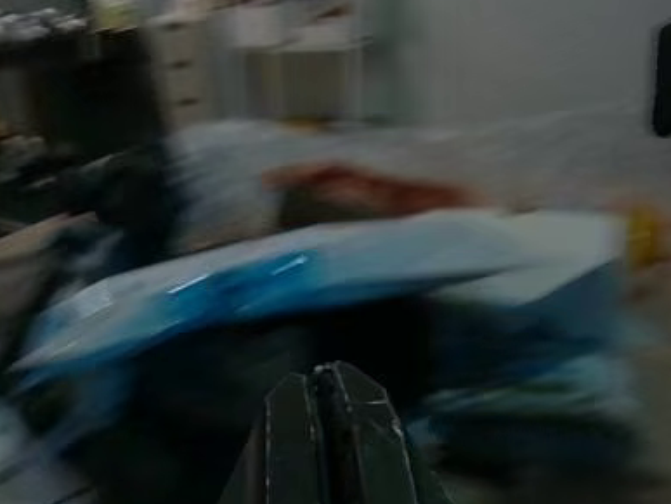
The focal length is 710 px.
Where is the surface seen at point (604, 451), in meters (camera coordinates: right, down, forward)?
(0.108, 0.081, 0.290)

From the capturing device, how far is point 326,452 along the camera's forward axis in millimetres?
82

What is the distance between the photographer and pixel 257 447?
83 millimetres

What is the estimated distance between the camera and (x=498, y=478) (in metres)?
0.284

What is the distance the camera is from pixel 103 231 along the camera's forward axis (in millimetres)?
424

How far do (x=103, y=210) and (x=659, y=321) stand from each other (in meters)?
0.326

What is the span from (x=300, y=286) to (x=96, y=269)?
0.728ft

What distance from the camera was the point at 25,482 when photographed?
0.820ft

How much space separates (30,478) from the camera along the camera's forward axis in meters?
0.251

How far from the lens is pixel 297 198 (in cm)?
41.6

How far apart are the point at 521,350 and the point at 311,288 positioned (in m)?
0.123

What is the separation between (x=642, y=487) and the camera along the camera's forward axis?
0.280m

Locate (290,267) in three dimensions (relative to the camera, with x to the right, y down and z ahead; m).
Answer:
(-0.015, 0.005, 0.231)

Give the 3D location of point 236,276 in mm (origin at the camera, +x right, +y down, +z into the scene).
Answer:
(-32, 8, 225)

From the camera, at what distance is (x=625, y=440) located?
0.961 feet
